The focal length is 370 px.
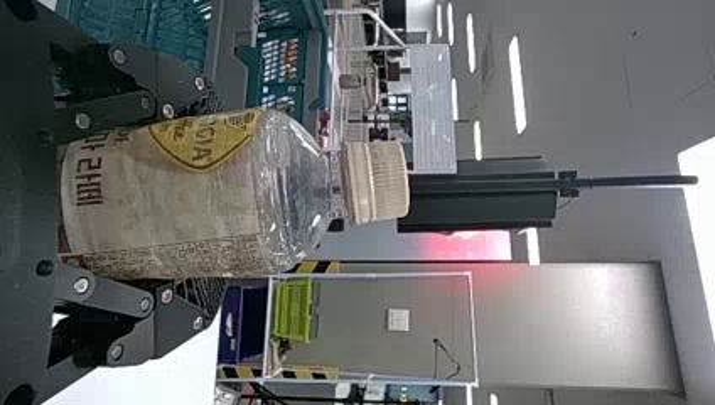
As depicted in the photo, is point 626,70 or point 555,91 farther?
point 555,91

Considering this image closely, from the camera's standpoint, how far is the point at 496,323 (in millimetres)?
2163

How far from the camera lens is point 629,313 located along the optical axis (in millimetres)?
2096

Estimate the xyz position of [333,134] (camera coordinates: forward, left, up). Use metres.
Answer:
(1.769, 0.145, 0.322)

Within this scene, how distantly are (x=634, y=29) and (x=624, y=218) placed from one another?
1.269 meters

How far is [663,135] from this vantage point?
2.133 metres

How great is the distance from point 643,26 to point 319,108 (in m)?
2.680

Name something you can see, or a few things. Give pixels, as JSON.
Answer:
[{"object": "clear bottle", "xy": [290, 191]}]

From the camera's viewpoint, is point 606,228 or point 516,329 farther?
point 606,228

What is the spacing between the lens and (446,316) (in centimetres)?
220.4

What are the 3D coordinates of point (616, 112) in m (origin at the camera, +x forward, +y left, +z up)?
(2.612, -1.823, 0.638)

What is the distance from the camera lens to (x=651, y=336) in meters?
2.054

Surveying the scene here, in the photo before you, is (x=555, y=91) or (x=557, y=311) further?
(x=555, y=91)

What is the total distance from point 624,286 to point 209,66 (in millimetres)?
2528

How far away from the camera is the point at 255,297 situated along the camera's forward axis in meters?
2.088

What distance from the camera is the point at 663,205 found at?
6.982 feet

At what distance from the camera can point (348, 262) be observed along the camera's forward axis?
2374 mm

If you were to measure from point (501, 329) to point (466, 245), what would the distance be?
1.759 feet
